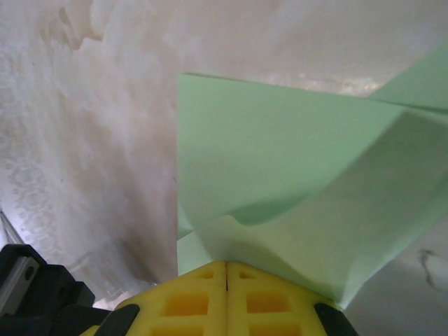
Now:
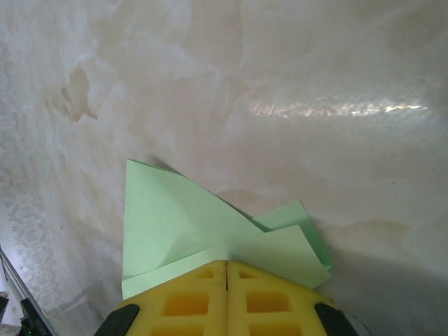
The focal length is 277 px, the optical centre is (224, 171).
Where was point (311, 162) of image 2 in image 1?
[418, 37]
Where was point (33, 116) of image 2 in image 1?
[29, 54]
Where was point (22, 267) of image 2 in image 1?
[23, 230]
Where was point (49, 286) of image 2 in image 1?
[50, 246]
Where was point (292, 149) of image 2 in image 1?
[386, 23]
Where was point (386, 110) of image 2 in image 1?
out of view
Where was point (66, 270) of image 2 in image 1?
[67, 228]
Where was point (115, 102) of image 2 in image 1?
[125, 12]
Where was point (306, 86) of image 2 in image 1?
out of view
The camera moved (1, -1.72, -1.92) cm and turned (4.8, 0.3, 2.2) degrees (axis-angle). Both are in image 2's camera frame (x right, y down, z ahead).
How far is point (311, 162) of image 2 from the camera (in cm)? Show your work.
In image 1: (418, 37)
Lens distortion: small
Corrected for the turn = (418, 37) rotated by (-4.8, -0.3, -2.2) degrees = (404, 58)
Disparity in y = 58 − 162 = -104 px
Pixels from centre = 58 − 171 = -113 px
Depth = (focal length × move down − pixels from centre × move ahead) ÷ disparity = (277 × (-1.72) − (-113) × (-1.92)) ÷ (-104) = (-476.44 − 216.96) ÷ (-104) = -693.4 ÷ (-104) = 6.7 cm
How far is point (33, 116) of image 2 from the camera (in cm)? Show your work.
In image 1: (29, 54)
Lens distortion: small
Corrected for the turn = (29, 54) rotated by (-4.8, -0.3, -2.2) degrees = (29, 87)
Disparity in y = 87 − 116 = -29 px
Pixels from centre = 87 − 171 = -84 px
Depth = (focal length × move down − pixels from centre × move ahead) ÷ disparity = (277 × (-1.72) − (-84) × (-1.92)) ÷ (-29) = (-476.44 − 161.28) ÷ (-29) = -637.72 ÷ (-29) = 22.0 cm
